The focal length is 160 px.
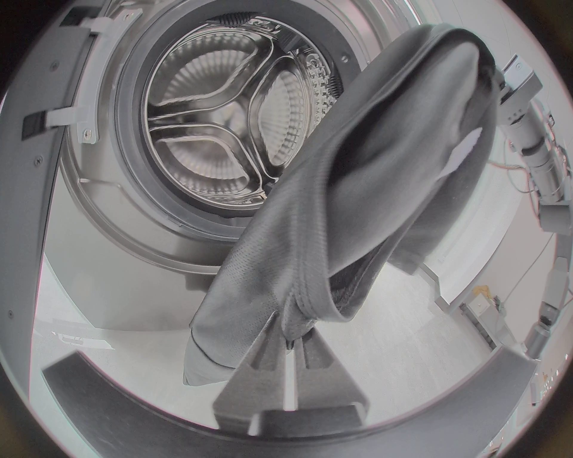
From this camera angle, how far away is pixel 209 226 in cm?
18.6

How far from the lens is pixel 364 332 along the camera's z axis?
0.539 metres

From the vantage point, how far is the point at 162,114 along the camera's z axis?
0.255 m

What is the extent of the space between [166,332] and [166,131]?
494 millimetres

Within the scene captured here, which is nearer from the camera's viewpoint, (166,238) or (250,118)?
(166,238)

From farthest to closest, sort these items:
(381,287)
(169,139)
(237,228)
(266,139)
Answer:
(381,287)
(266,139)
(169,139)
(237,228)

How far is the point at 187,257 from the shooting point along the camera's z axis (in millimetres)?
194

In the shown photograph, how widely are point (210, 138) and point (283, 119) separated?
0.717 feet

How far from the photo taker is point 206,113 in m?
0.297

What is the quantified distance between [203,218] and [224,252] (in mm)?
65

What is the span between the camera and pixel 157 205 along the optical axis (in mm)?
136

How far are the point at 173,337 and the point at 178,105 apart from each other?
0.558 meters

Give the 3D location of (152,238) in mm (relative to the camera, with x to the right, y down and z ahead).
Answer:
(-164, 13, 154)

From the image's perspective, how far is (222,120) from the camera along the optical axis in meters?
0.327

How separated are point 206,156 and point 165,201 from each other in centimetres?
29.8

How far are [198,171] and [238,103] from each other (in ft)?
0.684

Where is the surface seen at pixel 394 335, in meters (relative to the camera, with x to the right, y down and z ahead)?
(0.531, 0.528, 0.571)

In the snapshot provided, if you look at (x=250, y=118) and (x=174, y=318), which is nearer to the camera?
(x=174, y=318)

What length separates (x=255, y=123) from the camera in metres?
0.371

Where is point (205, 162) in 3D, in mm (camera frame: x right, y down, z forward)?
(-224, -183, 379)

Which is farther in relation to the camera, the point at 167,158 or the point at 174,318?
the point at 167,158

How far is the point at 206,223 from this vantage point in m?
0.182

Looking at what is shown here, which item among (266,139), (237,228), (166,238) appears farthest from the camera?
(266,139)
